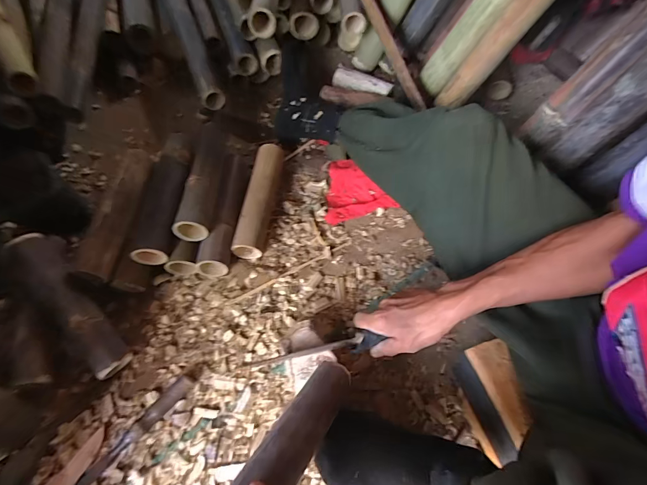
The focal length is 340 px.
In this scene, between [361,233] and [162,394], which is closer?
[162,394]

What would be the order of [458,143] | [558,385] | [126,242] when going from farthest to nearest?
1. [126,242]
2. [458,143]
3. [558,385]

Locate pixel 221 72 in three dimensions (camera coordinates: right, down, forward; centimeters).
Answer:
(-26.4, -44.0, 86.9)

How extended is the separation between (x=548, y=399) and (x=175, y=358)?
52.5cm

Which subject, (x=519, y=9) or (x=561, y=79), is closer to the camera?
(x=519, y=9)

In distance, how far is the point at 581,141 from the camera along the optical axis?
1.812 ft

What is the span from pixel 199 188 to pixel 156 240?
0.393 feet

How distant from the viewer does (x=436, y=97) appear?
31.36 inches

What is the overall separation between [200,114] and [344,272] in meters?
0.542

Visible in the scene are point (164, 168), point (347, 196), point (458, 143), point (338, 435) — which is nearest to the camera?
point (338, 435)

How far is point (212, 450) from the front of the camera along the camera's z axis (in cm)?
49.2

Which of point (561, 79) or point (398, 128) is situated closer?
point (398, 128)

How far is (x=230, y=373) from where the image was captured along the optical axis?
1.801 feet

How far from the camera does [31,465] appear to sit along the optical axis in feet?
1.530

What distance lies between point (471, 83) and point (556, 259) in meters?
0.486

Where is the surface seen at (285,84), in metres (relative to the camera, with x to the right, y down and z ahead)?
(-0.101, -0.415, 0.883)

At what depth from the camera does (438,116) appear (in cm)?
55.2

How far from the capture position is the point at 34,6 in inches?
32.46

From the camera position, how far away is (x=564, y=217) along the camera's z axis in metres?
0.452

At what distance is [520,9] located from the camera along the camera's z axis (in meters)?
0.626

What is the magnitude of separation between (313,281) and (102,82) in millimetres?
740

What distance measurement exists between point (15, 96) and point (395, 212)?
2.382ft

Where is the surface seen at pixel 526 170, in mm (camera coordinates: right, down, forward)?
(287, -101, 475)
